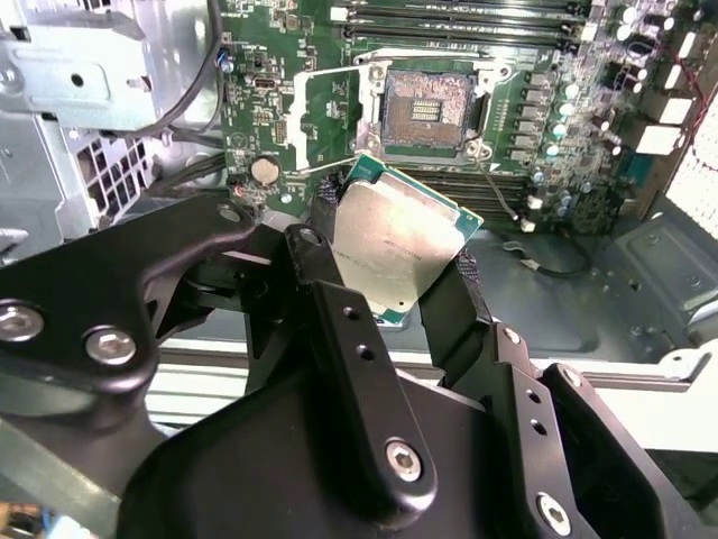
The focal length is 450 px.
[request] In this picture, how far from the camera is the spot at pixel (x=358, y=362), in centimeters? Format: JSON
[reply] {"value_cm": 7.6}
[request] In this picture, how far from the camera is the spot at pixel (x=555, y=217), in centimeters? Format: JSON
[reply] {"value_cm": 34.9}
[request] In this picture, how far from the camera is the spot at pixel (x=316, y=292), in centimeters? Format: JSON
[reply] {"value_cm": 9.0}
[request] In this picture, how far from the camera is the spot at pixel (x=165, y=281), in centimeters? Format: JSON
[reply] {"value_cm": 8.5}
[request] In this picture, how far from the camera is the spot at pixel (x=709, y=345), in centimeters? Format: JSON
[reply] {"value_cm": 22.5}
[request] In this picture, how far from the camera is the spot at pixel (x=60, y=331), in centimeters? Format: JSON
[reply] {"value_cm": 6.1}
